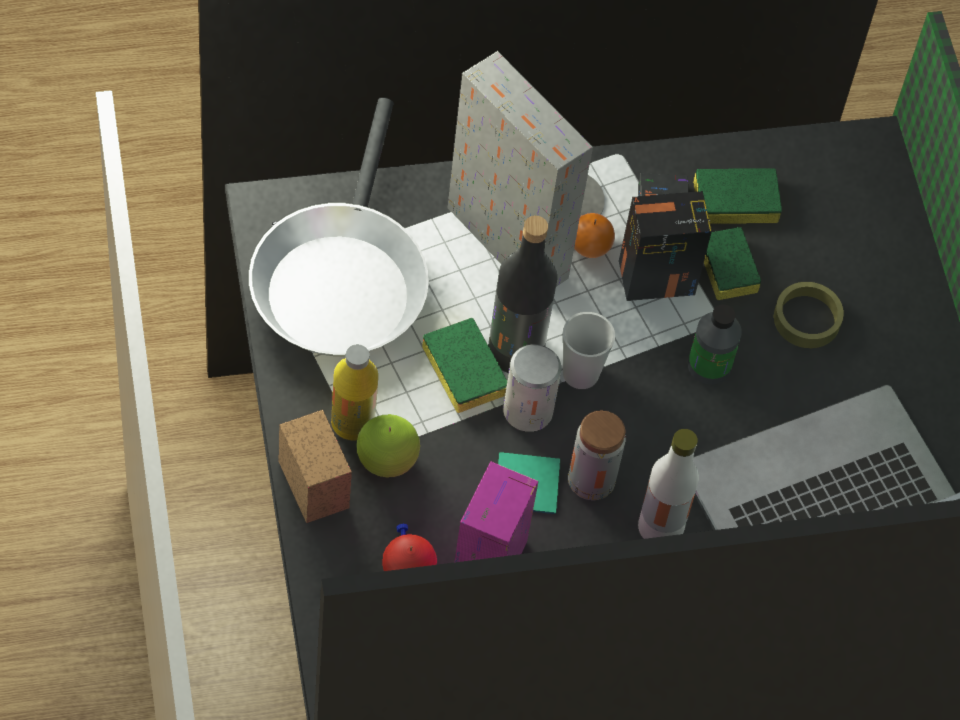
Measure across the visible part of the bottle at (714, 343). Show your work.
Physical size ≈ 5.8 cm
Edges: (694, 338), (736, 350)
Size in pixels = √((736 - 694)² + (350 - 338)²) = 44 px
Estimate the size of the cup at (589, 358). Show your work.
Physical size ≈ 10.3 cm
Edges: (589, 312), (589, 387)
Size in pixels = 387 - 312 = 75 px
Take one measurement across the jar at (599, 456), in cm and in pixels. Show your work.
Physical size ≈ 6.1 cm
Edges: (574, 450), (620, 461)
Size in pixels = √((620 - 574)² + (461 - 450)²) = 47 px
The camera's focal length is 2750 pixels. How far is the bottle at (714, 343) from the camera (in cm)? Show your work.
Depth = focal length · physical size / size in pixels = 2750 · 5.8 / 44 = 362.5 cm
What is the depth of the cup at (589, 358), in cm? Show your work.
Depth = focal length · physical size / size in pixels = 2750 · 10.3 / 75 = 377.7 cm
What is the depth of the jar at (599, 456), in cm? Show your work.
Depth = focal length · physical size / size in pixels = 2750 · 6.1 / 47 = 356.9 cm
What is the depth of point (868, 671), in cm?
330.0
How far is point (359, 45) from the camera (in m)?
3.911
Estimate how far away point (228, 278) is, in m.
4.376
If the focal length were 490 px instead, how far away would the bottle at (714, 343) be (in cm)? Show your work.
Depth = focal length · physical size / size in pixels = 490 · 5.8 / 44 = 64.6 cm
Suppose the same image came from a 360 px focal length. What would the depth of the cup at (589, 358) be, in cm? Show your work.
Depth = focal length · physical size / size in pixels = 360 · 10.3 / 75 = 49.4 cm
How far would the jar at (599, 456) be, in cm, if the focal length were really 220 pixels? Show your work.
Depth = focal length · physical size / size in pixels = 220 · 6.1 / 47 = 28.6 cm
